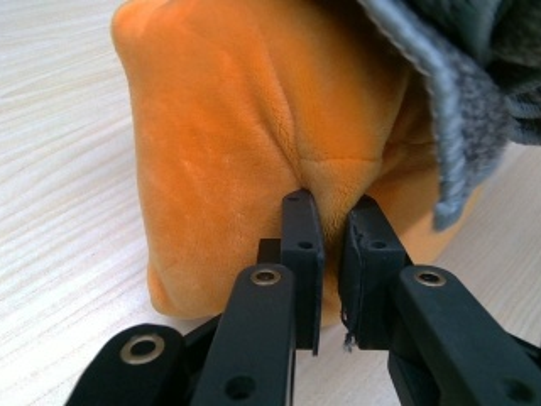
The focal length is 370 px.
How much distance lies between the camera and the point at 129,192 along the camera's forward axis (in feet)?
0.633

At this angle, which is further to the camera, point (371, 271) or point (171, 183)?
point (171, 183)

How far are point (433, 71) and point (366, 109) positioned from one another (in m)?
0.030

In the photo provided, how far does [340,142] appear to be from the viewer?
10.0cm

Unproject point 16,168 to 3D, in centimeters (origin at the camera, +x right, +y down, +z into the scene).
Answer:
(-13.2, -1.8, 19.9)

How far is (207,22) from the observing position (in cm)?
12.0

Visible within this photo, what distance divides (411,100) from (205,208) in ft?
0.251

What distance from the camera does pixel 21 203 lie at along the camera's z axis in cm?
18.5

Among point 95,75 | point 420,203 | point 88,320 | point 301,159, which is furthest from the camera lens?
point 95,75

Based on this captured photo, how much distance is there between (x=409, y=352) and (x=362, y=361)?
0.084m

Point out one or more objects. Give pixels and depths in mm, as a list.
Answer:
- soft orange plush cloth [274, 127]: 116 mm

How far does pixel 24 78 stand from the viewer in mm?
249

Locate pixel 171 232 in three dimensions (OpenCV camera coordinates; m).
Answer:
(-0.033, 0.010, 0.127)

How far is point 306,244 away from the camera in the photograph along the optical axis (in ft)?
0.266

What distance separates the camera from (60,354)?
0.142 meters

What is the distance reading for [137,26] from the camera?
0.122m

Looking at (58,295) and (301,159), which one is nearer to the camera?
(301,159)

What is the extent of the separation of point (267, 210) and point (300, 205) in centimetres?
1.4
